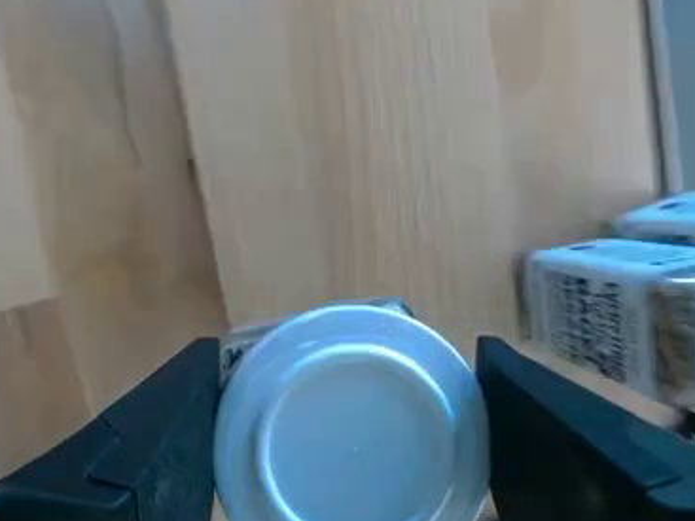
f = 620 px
I want the one farther from the camera, the point at 235,417 or the point at 550,53. Tell me briefly.
The point at 550,53, it's more distant.
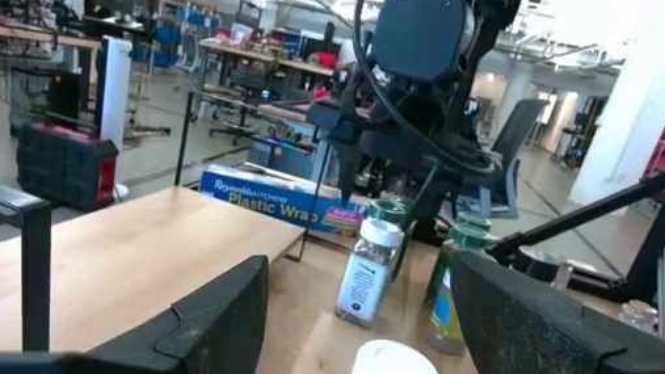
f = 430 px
I want the one farther from the camera, the point at 259,22 or the point at 289,155. Tell me briefly.
The point at 259,22, it's more distant.
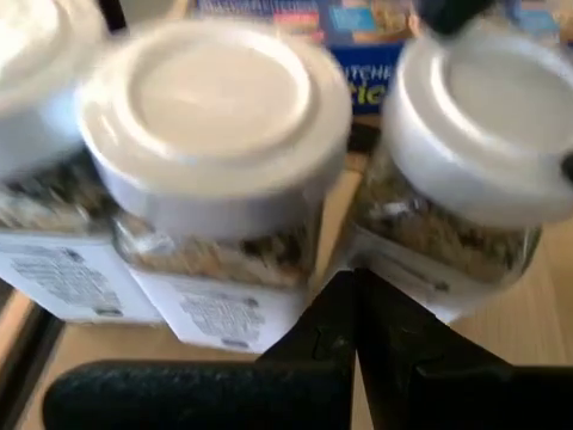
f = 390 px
I want the one farther from the camera, the point at 380,238 or the point at 564,369. Tell me briefly.
The point at 380,238, it's more distant.
